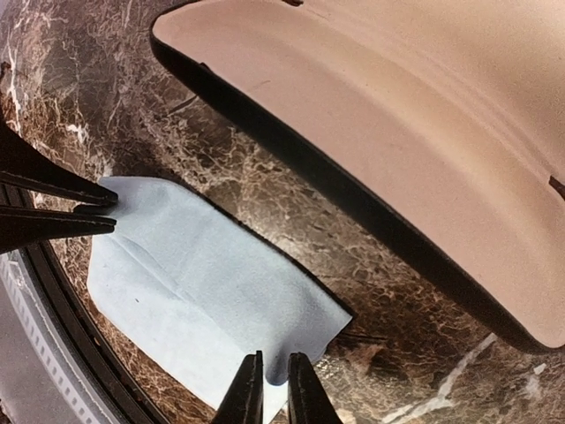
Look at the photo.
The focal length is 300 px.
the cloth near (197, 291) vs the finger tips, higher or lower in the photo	higher
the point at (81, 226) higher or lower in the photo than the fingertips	higher
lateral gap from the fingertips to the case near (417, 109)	right 1.8 in
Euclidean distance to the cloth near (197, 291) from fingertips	2.0 in
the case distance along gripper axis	1.3 in
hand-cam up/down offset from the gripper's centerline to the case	up 3.1 in
